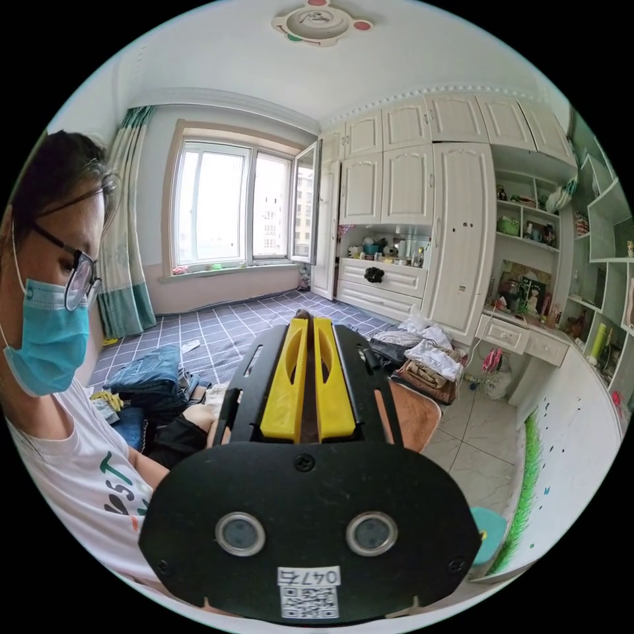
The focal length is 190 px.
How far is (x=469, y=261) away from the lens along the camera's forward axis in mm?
1105

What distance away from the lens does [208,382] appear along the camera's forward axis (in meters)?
0.836

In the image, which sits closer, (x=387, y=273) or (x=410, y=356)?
(x=410, y=356)

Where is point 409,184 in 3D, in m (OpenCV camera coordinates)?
(0.795, -1.197, 1.264)

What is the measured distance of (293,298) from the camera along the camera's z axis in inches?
95.31

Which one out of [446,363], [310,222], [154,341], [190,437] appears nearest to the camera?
[190,437]

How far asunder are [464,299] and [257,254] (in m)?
2.455

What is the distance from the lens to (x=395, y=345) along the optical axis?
1.172 meters

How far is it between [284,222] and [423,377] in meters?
2.585

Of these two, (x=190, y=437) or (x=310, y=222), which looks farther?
(x=310, y=222)

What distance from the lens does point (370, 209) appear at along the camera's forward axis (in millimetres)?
1605

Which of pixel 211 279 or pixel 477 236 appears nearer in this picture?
pixel 477 236

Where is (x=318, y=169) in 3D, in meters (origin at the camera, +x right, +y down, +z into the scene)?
(-0.006, -1.798, 1.785)

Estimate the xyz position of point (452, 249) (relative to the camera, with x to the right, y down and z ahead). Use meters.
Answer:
(1.053, -0.554, 1.177)

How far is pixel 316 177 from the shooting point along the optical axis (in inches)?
71.59

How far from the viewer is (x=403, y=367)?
0.960m

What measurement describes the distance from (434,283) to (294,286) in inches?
71.71

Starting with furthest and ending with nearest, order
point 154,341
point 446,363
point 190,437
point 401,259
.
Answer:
point 401,259, point 154,341, point 446,363, point 190,437

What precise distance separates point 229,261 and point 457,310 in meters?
2.474

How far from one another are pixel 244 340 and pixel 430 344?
4.353ft

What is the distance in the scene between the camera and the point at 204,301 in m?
1.875

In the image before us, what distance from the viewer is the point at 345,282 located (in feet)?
6.804

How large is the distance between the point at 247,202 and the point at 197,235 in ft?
2.504
